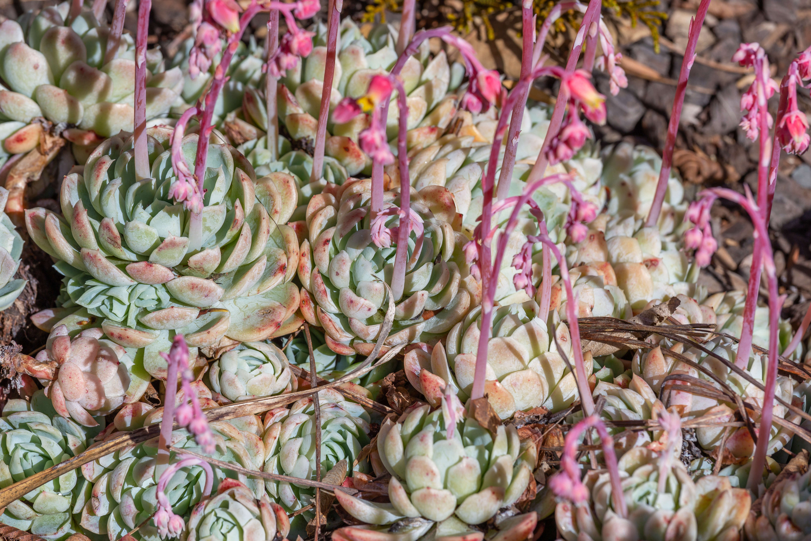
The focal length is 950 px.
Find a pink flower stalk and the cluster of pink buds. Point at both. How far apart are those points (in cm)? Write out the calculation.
Pink flower stalk: at (774, 319), depth ≈ 33.2 cm
Cluster of pink buds: at (186, 409), depth ≈ 30.3 cm
Gap in the image plane ≈ 20.0 cm
Depth gap = 33.2 − 30.3 = 2.9 cm
Distance = √(gap in the image plane² + depth gap²) = √(20.0² + 2.9²) = 20.2 cm
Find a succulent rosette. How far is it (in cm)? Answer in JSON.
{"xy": [160, 259], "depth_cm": 38.1}
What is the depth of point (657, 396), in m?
0.392
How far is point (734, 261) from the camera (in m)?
0.563
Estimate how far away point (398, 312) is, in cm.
40.3
